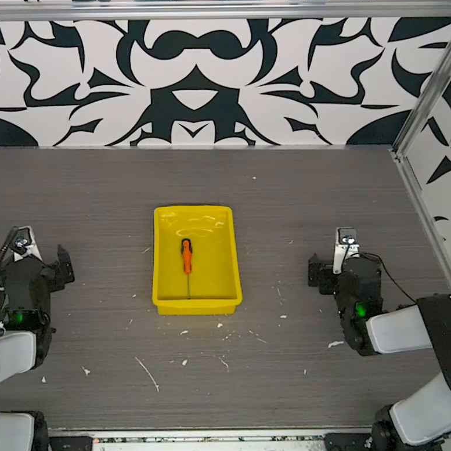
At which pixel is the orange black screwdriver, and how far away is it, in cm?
(186, 246), 100.5 cm
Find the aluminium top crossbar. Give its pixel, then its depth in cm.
(35, 10), 95.6 cm
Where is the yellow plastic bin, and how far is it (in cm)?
(214, 289), 96.7 cm
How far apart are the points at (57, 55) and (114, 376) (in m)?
0.738
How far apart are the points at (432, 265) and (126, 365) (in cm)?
72.7
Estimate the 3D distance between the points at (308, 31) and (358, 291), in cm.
59.7
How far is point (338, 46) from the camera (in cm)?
103.9
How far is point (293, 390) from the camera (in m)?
0.831
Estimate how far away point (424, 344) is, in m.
0.579
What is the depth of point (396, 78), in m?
1.118
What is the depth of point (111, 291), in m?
0.966
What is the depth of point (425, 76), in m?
1.107
